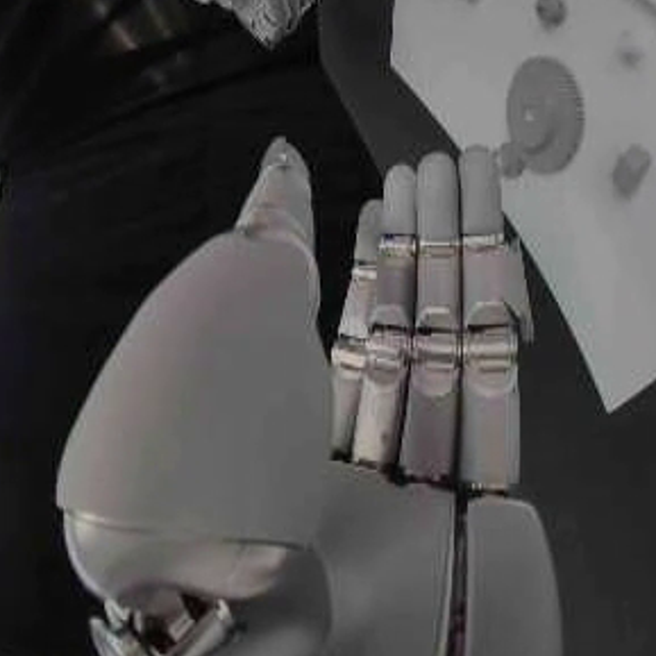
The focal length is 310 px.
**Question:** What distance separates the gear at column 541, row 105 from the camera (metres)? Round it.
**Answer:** 0.15 metres.

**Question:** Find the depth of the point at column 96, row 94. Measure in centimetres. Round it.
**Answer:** 98 centimetres.

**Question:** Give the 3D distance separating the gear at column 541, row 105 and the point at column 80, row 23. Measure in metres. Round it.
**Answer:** 1.45 metres.

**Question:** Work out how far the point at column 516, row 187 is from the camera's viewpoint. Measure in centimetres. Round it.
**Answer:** 21 centimetres.

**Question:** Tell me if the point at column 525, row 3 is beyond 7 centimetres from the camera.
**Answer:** Yes.

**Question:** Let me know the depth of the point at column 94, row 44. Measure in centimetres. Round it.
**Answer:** 80 centimetres.

